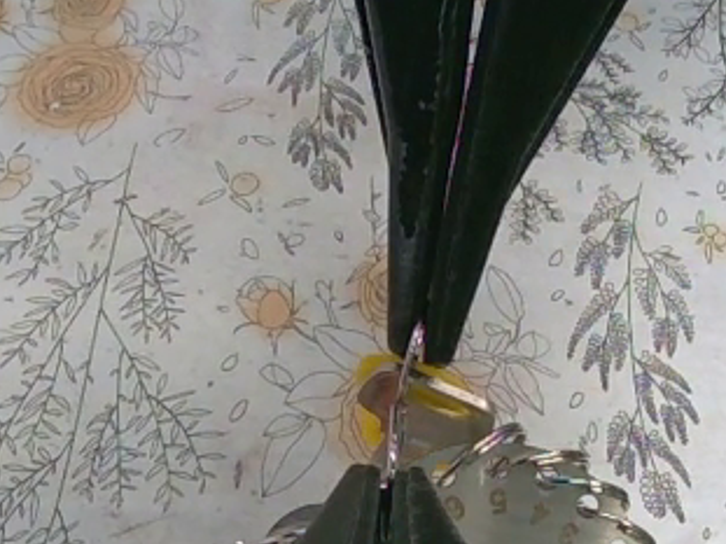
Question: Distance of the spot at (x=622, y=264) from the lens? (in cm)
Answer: 27.1 cm

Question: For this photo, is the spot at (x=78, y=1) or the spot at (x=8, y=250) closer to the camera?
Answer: the spot at (x=8, y=250)

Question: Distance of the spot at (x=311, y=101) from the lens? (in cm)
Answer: 31.5 cm

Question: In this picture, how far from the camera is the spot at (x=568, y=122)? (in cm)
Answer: 30.4 cm

